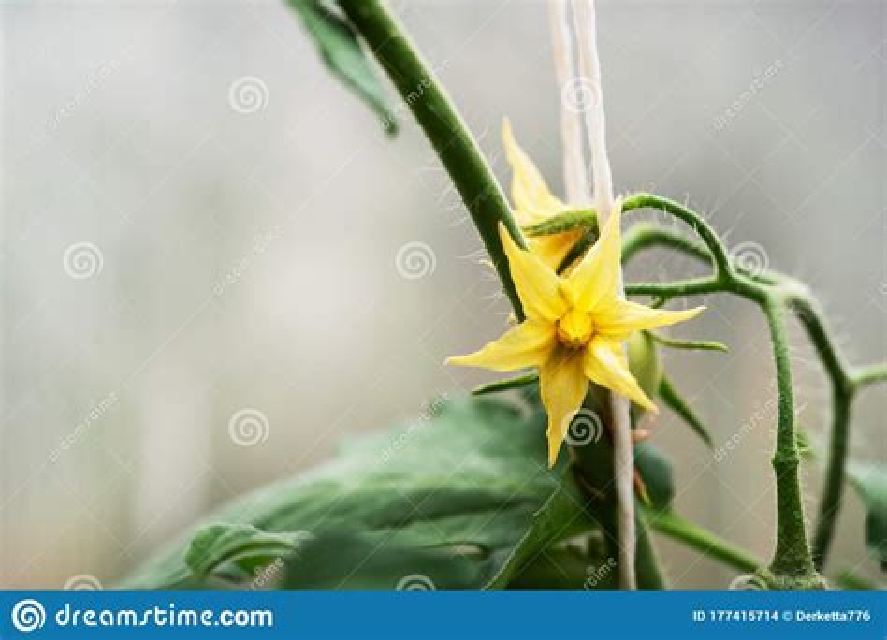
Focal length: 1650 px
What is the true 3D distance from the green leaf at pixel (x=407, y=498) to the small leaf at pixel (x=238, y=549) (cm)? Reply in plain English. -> About 3.2 cm apart.
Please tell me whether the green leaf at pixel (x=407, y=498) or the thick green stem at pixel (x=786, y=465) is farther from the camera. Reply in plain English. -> It's the green leaf.
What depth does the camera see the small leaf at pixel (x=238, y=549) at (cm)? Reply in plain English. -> It's about 18.1 cm away.
